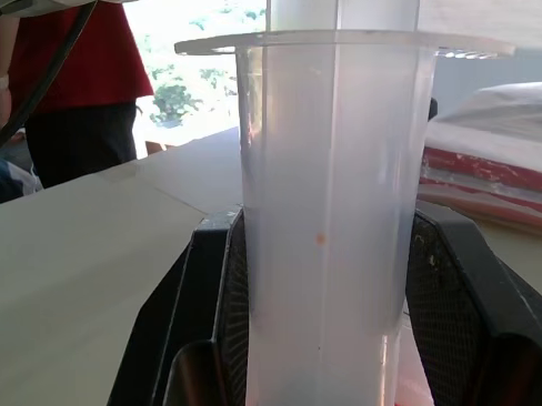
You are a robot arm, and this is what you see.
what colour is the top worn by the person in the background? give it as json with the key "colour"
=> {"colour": "red"}
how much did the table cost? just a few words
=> can't tell from a photo
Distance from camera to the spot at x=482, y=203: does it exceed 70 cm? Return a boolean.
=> False
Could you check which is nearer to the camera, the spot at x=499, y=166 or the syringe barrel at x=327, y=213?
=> The syringe barrel at x=327, y=213 sits closer.
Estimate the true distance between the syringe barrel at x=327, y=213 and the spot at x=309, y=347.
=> 2.8 cm or so.
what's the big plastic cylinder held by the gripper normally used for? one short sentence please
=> it looks like a large syringe, which is normally used for drawing up and dispensing liquids.
